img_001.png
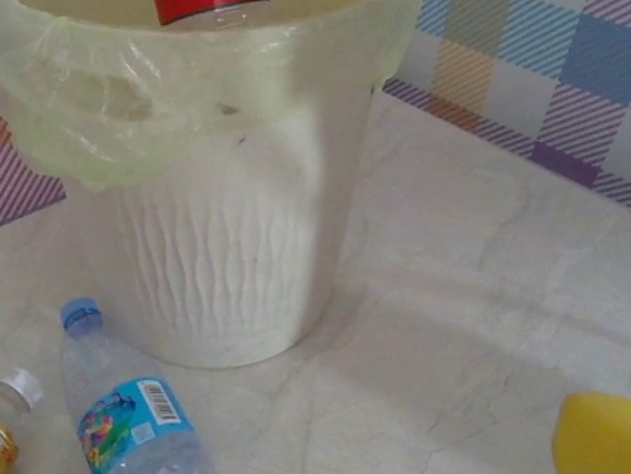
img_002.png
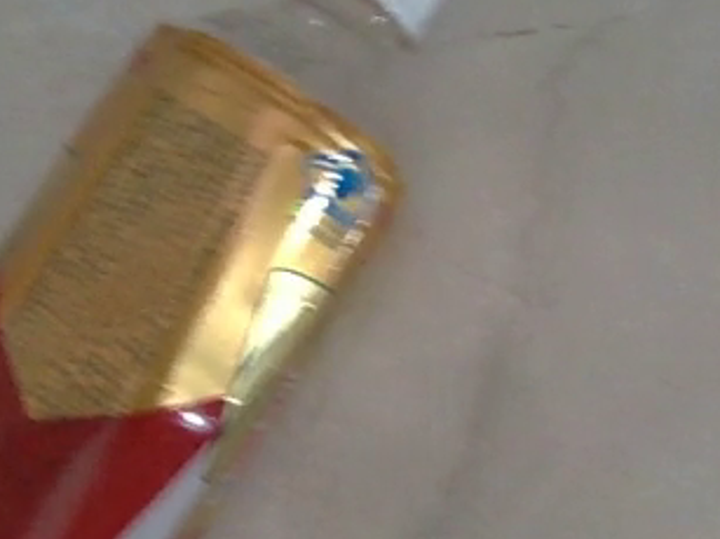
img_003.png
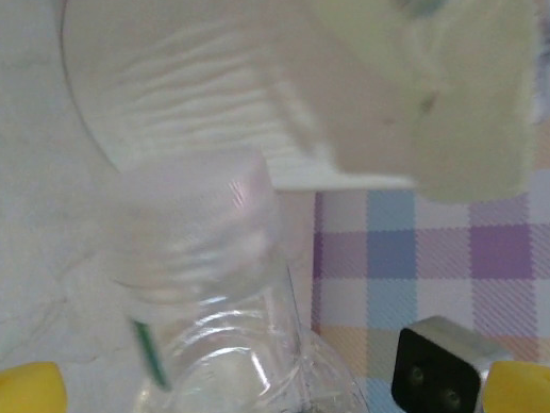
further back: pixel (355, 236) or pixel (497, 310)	pixel (355, 236)
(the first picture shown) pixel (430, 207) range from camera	66.8 centimeters
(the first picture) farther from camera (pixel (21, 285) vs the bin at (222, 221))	pixel (21, 285)
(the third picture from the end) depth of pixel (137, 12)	47.3 centimeters
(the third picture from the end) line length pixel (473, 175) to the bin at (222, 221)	43.9 centimeters
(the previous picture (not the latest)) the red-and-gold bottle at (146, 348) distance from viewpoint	17.1 centimeters
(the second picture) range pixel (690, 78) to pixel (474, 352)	8.6 centimeters
